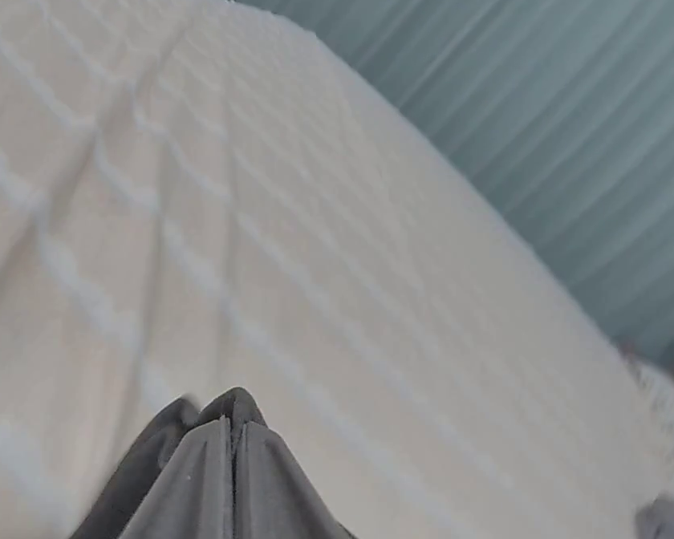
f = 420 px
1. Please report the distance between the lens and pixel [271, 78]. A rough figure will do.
The distance from the camera to pixel [271, 78] is 23 inches.
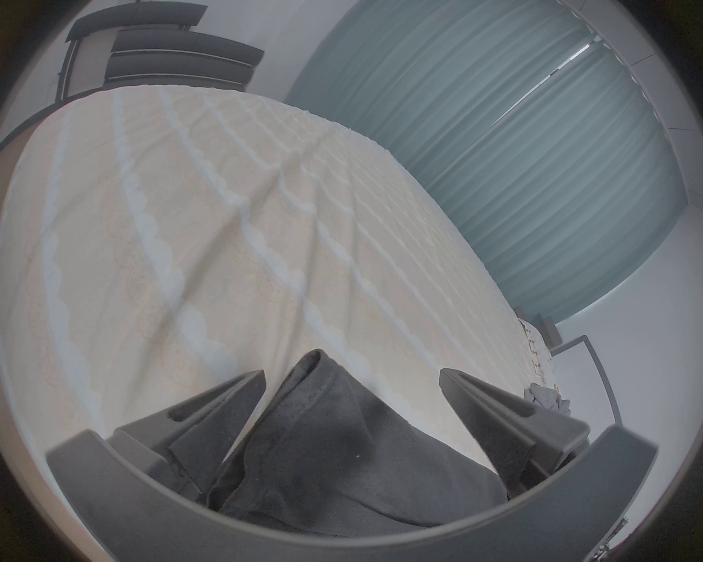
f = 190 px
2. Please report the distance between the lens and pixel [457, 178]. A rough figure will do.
The distance from the camera to pixel [457, 178] is 45 inches.
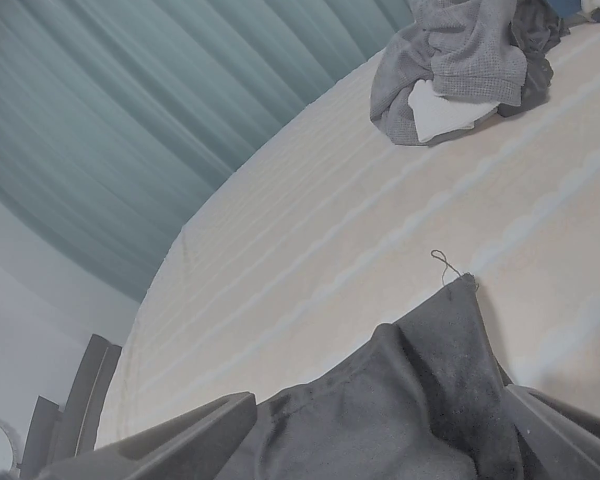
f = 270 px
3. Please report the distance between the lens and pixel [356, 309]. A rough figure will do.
The distance from the camera to pixel [356, 309] is 8 inches.
